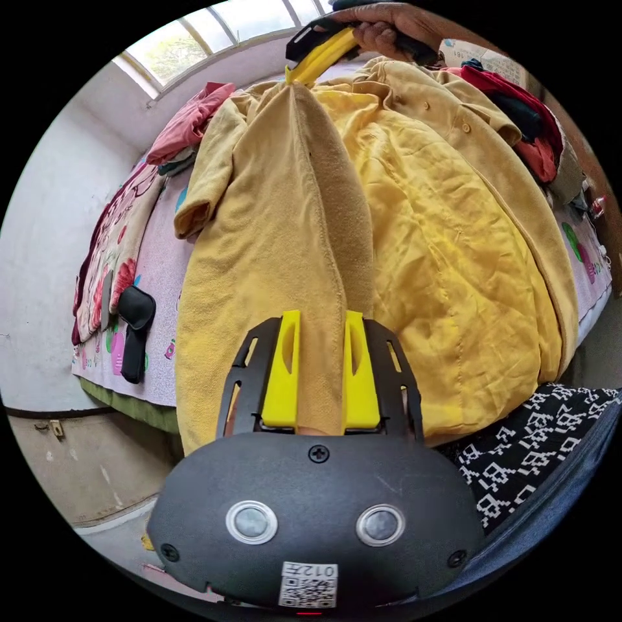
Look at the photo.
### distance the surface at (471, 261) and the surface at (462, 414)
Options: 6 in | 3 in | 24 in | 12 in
6 in

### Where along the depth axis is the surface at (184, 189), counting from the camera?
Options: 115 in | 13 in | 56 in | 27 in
13 in

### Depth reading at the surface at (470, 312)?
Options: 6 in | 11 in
6 in

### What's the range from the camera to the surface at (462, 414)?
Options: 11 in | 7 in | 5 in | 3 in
5 in

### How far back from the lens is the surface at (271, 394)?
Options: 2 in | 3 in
3 in

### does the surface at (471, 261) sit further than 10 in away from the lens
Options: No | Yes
No

